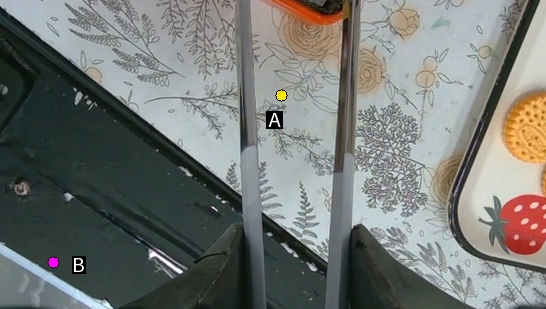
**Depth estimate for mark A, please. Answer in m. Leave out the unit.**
0.276

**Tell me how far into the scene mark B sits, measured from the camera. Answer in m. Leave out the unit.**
0.299

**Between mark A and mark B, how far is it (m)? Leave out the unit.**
0.195

